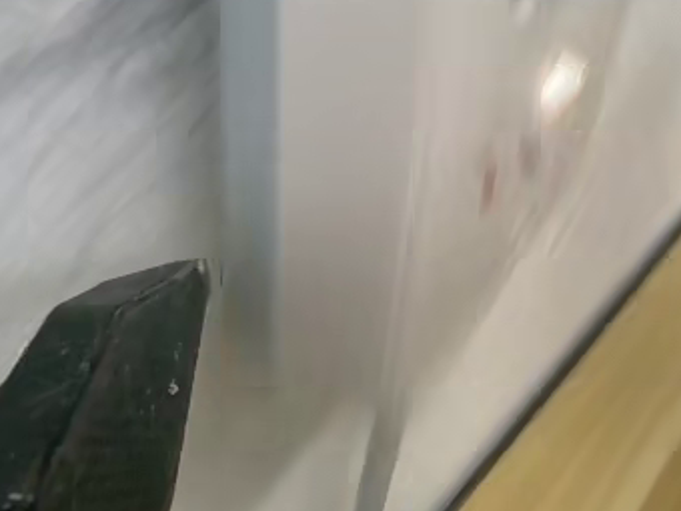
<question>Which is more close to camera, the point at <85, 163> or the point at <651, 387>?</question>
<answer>The point at <85, 163></answer>
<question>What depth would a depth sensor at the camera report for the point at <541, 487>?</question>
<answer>0.301 m</answer>
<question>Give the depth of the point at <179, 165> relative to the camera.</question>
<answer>0.113 m</answer>
